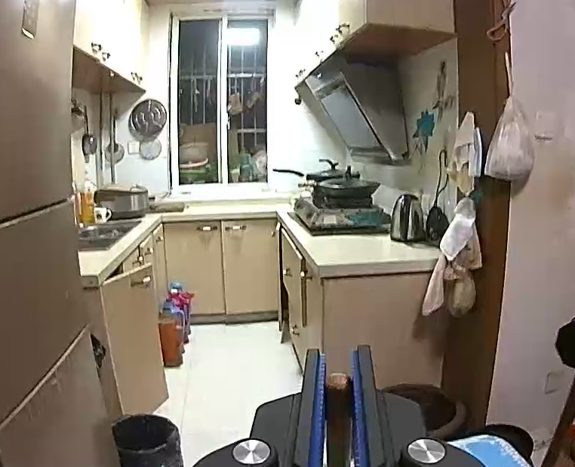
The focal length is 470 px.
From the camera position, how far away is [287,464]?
81 millimetres

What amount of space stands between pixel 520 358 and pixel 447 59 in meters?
1.218

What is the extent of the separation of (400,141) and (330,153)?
113.4 centimetres

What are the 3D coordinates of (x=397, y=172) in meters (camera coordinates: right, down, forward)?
(0.563, -0.317, 2.344)

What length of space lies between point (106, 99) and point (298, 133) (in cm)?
147.9

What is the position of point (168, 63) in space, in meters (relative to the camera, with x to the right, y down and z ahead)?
(-0.920, -1.278, 3.293)

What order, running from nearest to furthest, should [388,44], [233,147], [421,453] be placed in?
1. [421,453]
2. [388,44]
3. [233,147]

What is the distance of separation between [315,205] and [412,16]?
116.3 cm

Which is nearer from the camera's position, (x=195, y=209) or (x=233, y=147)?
(x=195, y=209)

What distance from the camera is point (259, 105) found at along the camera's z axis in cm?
356.1

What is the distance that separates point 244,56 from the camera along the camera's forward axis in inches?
135.84

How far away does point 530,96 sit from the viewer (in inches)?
53.14

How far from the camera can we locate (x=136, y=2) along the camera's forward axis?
2.663 meters

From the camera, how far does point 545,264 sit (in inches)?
57.88

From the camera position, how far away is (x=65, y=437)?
94.7cm

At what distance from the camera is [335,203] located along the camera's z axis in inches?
89.76

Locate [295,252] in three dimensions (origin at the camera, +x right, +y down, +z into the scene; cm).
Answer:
(3.7, 8.8, 218.5)

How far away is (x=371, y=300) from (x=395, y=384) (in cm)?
40.7

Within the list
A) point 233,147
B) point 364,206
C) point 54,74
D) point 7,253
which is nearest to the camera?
point 7,253

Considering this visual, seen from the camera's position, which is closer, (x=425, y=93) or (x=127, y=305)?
(x=127, y=305)

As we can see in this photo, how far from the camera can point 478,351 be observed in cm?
157.5

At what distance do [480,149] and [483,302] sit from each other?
539mm

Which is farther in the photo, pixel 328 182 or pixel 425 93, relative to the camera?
pixel 328 182
